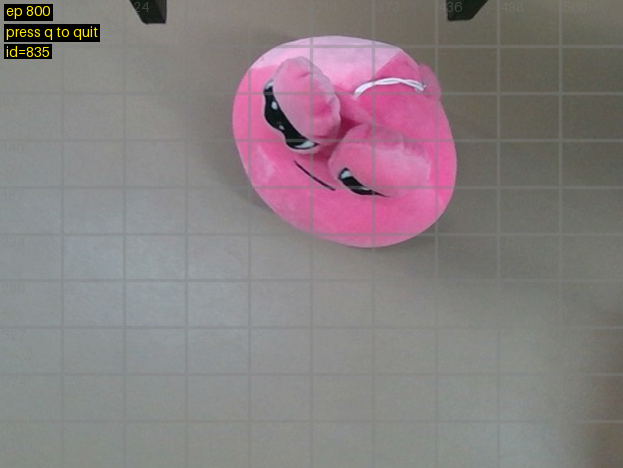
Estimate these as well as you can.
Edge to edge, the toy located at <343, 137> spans 0.154 m.
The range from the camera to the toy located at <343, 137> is 0.267 m.
